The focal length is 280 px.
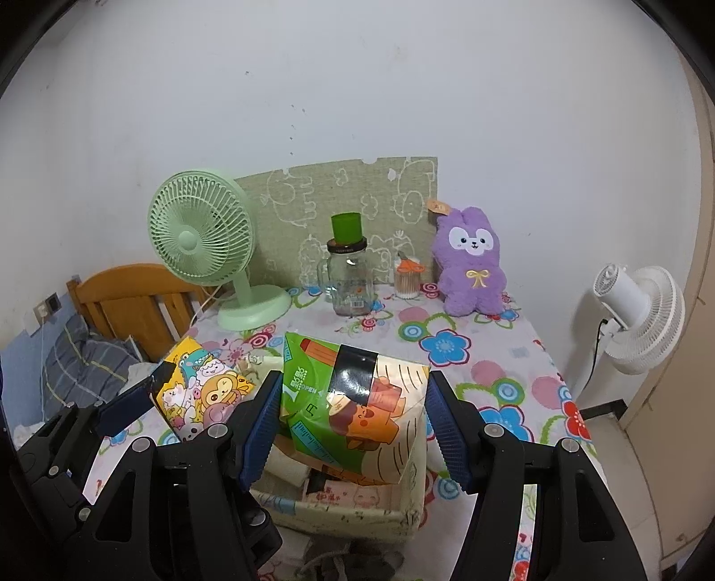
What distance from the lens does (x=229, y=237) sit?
15.34 inches

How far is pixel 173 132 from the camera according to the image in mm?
475

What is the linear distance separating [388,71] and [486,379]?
0.585m

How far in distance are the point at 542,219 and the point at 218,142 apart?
772 mm

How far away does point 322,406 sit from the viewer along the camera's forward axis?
0.106m

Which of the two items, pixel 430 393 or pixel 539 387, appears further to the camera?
pixel 539 387

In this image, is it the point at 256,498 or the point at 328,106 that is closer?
the point at 256,498

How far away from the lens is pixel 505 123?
417mm

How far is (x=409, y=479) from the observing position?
0.168m

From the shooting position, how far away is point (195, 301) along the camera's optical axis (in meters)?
0.717

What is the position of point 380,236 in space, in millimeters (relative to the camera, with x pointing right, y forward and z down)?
(54, 587, -152)

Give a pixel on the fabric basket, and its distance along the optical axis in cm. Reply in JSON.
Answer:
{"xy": [349, 514], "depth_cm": 13.7}

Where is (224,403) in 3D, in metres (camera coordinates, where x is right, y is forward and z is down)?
(-0.063, 0.116, 0.047)

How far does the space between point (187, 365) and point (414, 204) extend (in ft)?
1.725

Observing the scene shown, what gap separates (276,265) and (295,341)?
0.560m

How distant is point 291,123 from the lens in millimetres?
473

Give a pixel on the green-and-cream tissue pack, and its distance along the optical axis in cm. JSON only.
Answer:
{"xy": [357, 411], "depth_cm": 10.5}

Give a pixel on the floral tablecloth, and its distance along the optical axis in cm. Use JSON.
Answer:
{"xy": [491, 357], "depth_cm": 38.0}

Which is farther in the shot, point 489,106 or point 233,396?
point 489,106

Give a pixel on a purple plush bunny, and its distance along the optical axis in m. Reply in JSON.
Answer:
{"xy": [469, 263], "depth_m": 0.464}

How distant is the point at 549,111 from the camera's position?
14.76 inches
